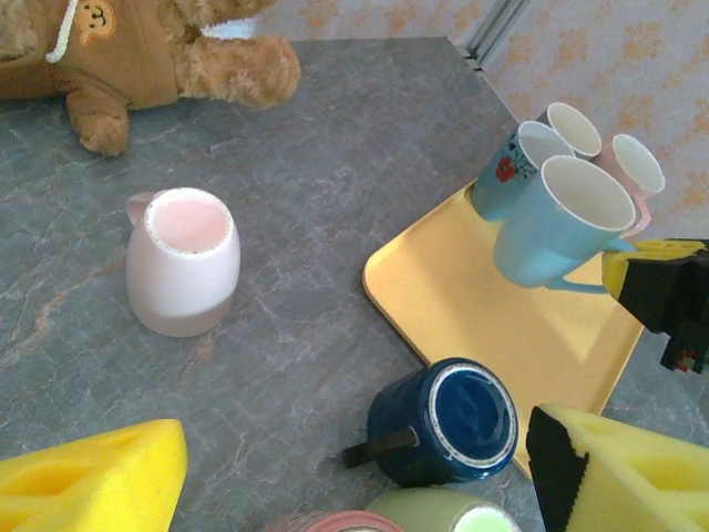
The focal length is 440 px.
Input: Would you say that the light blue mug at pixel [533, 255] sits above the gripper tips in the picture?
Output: yes
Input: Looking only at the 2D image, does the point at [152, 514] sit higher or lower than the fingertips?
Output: lower
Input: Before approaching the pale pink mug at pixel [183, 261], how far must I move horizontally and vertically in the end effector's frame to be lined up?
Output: 10.3 cm to the left, 3.9 cm down
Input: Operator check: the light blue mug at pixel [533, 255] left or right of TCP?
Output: right
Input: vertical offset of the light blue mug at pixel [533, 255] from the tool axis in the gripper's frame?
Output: 8.1 cm down
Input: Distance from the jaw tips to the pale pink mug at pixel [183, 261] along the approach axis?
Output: about 16.6 cm
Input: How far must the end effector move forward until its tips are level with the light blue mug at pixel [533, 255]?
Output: about 27.2 cm
